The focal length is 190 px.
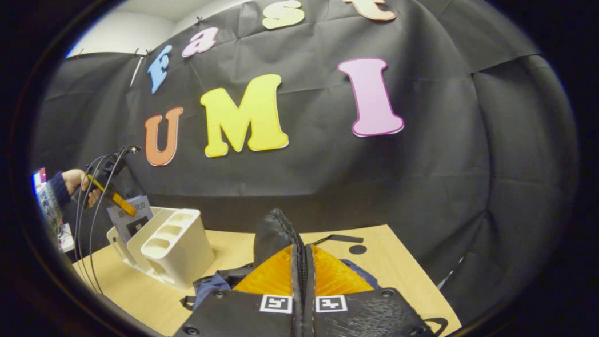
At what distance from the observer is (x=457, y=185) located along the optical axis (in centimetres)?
47.4

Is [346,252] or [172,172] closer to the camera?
[346,252]

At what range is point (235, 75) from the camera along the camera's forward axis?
0.62 metres

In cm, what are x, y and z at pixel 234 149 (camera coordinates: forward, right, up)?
(64.0, -23.2, 7.8)

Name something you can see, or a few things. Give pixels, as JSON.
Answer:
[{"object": "schoolbag", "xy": [275, 231]}]

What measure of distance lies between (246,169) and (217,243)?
1.113 feet

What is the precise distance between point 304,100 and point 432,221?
0.64 metres

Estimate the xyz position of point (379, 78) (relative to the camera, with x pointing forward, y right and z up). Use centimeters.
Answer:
(48.2, 24.6, 31.9)

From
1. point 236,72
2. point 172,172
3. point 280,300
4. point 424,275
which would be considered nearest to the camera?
point 280,300

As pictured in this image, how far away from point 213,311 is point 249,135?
2.038ft

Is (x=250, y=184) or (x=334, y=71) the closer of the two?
(x=334, y=71)

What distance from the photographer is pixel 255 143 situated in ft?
2.03

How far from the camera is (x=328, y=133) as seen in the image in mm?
546

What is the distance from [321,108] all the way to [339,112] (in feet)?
0.18

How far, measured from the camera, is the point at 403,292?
275mm

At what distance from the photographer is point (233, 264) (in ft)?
1.54

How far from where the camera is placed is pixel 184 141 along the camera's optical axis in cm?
69.3

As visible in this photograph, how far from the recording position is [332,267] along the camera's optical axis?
0.327ft
